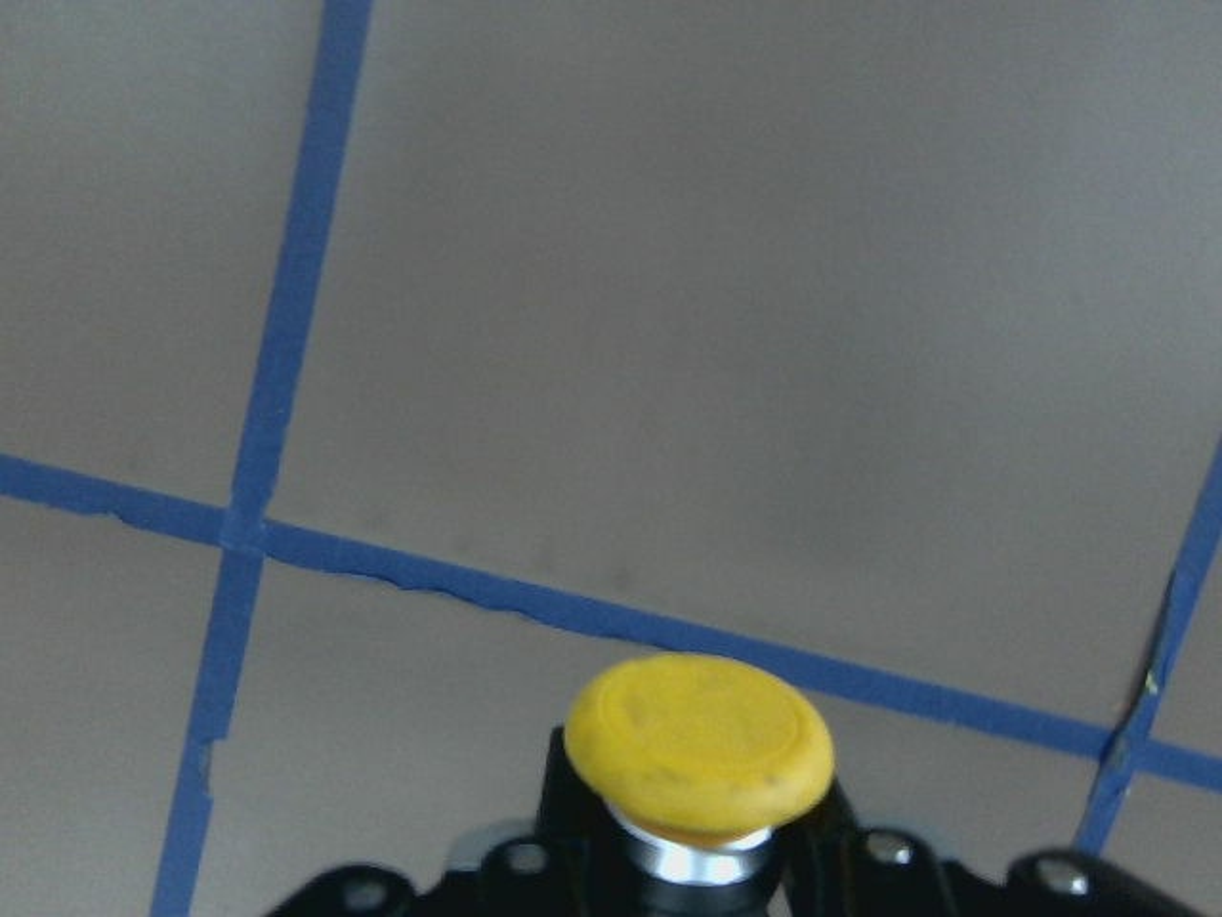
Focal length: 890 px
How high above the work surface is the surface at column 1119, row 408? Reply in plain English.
Its height is 0.0 inches.

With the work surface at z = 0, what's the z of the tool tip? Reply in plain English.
The tips are 2.7 inches up.

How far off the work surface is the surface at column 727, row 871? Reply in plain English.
It's 4.3 inches up.

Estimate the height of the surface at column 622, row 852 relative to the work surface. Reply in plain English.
Its height is 4.2 inches.

